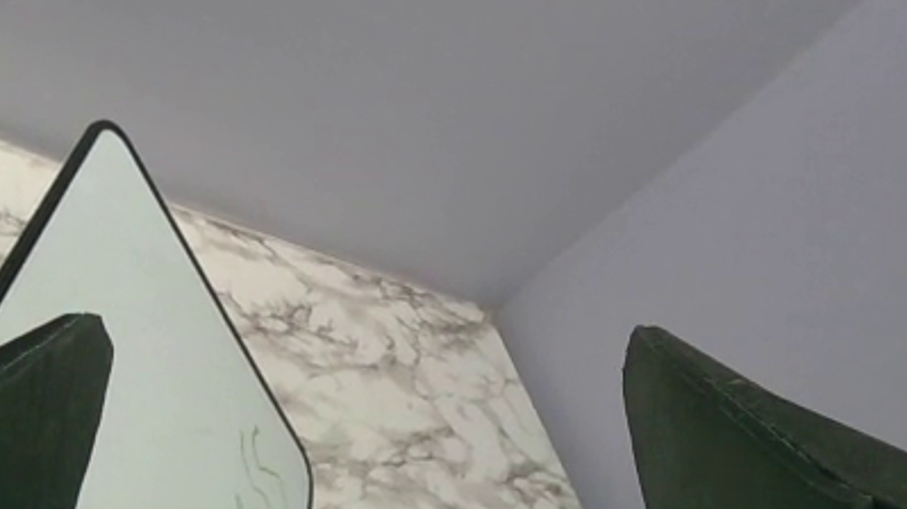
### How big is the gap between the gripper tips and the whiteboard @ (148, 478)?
approx 0.296 meters

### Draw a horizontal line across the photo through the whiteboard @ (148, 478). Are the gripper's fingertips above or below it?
above

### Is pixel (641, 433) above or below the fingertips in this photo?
below

